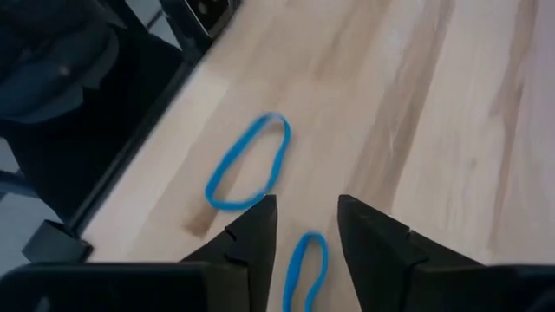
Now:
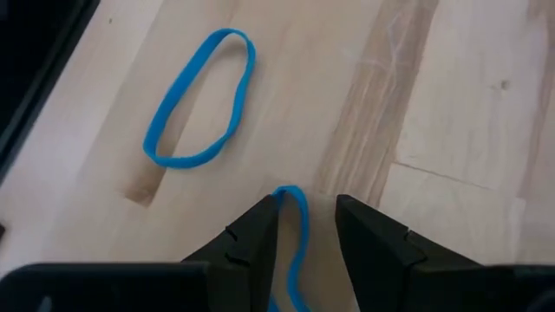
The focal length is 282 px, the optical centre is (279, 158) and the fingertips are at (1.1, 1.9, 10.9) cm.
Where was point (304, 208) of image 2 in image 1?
[324, 249]
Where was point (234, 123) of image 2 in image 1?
[272, 178]
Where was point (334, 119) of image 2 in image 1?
[346, 183]
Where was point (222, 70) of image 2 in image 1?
[266, 141]
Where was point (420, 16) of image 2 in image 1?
[410, 113]
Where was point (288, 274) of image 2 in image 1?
[306, 298]
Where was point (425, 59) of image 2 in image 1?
[414, 144]
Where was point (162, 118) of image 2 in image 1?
[220, 172]
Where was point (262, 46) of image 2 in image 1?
[296, 126]
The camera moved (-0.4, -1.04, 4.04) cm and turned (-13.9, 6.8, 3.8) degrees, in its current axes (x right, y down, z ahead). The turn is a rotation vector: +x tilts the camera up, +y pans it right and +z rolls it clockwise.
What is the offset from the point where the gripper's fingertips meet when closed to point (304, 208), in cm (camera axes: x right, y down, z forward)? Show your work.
In image 1: (324, 249)
Lens distortion: small
Without the rotation = (324, 249) rotated by (13.9, -6.8, -3.8) degrees = (292, 175)
Parallax in y = 175 − 208 = -33 px
Pixels from centre = 175 − 158 = 17 px
Depth = (focal length × move down − pixels from centre × move ahead) ÷ parallax = (282 × (-1.04) − 17 × 4.04) ÷ (-33) = (-293.28 − 68.68) ÷ (-33) = -361.96 ÷ (-33) = 11.0 cm
Right of the camera = (x − centre x) × depth ÷ focal length = (304 − 279) × 11.0 ÷ 282 = 1.0 cm
Down from the camera = (y − centre y) × depth ÷ focal length = (208 − 158) × 11.0 ÷ 282 = 2.0 cm
Offset = (right, down, depth) − fingertips = (1.0, 2.0, 11.0) − (1.1, 1.9, 10.9) = (-0.1, 0.1, 0.1) cm
Between the fingers? yes
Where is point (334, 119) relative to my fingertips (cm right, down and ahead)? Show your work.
In image 1: (346, 183)
Lens distortion: small
Without the rotation = (346, 183) rotated by (13.9, -6.8, -3.8) degrees = (311, 111)
Parallax in x = 311 − 334 = -23 px
Pixels from centre = 311 − 279 = 32 px
Depth = (focal length × move right − pixels from centre × move ahead) ÷ parallax = (282 × (-0.4) − 32 × 4.04) ÷ (-23) = (-112.8 − 129.28) ÷ (-23) = -242.08 ÷ (-23) = 10.5 cm
Right of the camera = (x − centre x) × depth ÷ focal length = (334 − 279) × 10.5 ÷ 282 = 2.0 cm
Down from the camera = (y − centre y) × depth ÷ focal length = (119 − 158) × 10.5 ÷ 282 = -1.5 cm
Offset = (right, down, depth) − fingertips = (2.0, -1.5, 10.5) − (1.1, 1.9, 10.9) = (0.9, -3.4, -0.4) cm
Between the fingers? no
